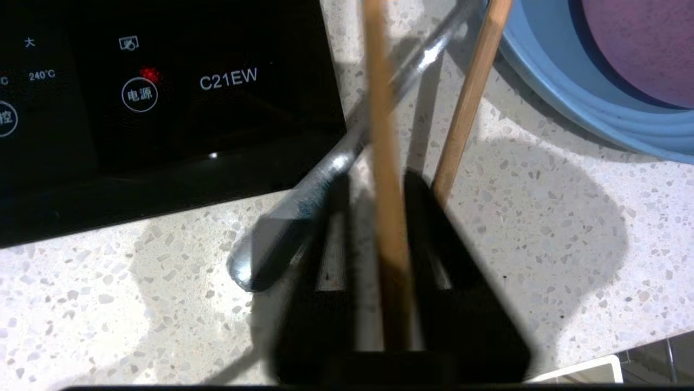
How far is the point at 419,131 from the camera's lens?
14.5 centimetres

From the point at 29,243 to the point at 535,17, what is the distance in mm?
213

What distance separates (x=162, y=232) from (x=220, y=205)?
2.4 centimetres

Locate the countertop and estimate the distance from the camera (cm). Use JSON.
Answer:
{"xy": [542, 228], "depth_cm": 14.9}

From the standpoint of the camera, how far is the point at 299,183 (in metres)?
0.137

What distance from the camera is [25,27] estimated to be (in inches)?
5.06

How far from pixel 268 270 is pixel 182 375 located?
0.172ft

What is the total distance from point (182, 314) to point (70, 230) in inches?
2.04

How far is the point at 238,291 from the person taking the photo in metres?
0.138

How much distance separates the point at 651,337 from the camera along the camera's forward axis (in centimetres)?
15.0

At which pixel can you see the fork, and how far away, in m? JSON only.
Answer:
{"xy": [325, 169], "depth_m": 0.138}

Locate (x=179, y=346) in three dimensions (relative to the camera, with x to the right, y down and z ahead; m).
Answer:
(-0.064, 0.057, 0.136)

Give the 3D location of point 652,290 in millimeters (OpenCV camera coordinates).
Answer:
(136, 40, 152)

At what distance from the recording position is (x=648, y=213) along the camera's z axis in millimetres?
153

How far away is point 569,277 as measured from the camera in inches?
5.89

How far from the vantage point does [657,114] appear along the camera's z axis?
0.143 meters

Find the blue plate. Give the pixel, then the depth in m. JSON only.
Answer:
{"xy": [569, 108], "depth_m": 0.126}
